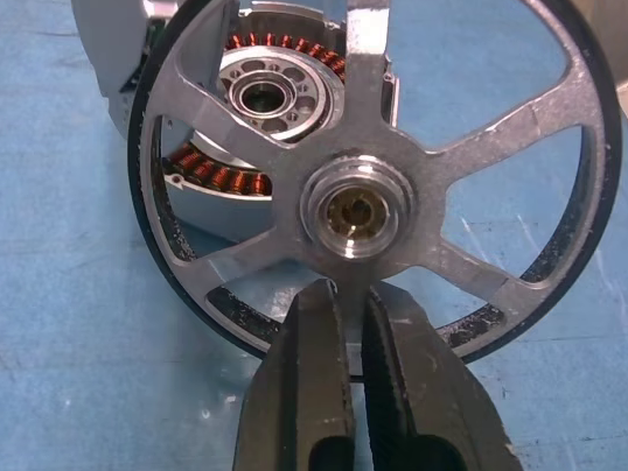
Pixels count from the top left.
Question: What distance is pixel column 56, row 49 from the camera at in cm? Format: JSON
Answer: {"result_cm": 20.2}

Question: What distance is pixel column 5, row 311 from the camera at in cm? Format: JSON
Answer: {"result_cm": 13.8}

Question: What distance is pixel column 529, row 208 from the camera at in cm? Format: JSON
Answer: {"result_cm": 17.5}

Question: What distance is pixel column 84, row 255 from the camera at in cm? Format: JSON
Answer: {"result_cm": 15.0}

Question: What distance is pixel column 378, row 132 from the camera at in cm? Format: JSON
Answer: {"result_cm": 8.0}

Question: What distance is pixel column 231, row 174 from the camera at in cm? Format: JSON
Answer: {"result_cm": 14.3}

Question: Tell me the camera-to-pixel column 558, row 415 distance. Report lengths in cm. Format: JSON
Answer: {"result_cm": 13.4}

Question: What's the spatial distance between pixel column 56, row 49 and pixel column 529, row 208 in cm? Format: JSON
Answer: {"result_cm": 21.1}

